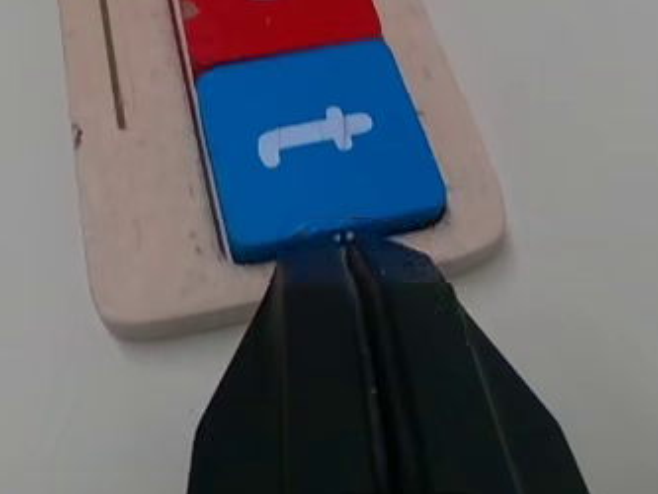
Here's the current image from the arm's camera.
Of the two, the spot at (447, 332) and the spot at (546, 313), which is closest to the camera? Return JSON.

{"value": "spot at (447, 332)"}

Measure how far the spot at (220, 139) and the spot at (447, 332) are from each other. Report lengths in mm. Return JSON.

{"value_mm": 60}

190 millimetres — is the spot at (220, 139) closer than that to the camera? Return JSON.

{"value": true}

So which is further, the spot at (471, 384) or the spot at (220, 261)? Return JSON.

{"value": "spot at (220, 261)"}

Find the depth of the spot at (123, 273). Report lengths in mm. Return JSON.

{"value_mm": 119}

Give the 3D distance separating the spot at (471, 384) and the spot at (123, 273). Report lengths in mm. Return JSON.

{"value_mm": 66}

